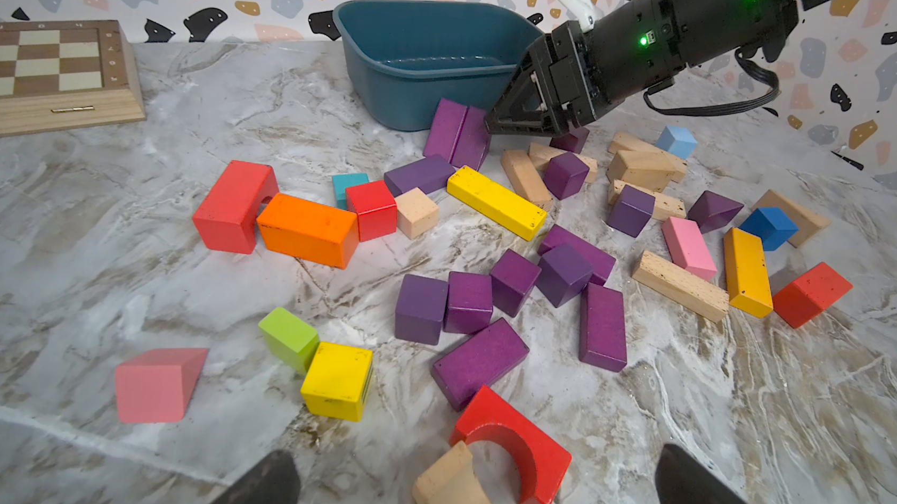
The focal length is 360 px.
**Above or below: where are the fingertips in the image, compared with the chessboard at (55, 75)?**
below

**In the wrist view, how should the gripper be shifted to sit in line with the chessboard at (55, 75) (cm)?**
32.9 centimeters left, then 8.3 centimeters up

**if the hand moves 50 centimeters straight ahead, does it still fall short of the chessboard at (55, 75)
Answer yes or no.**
no

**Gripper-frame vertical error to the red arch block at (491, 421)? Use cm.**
6.3 centimeters down

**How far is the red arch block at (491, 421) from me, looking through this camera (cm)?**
about 18.3 centimeters

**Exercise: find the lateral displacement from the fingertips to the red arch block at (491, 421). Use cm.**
0.7 centimeters right

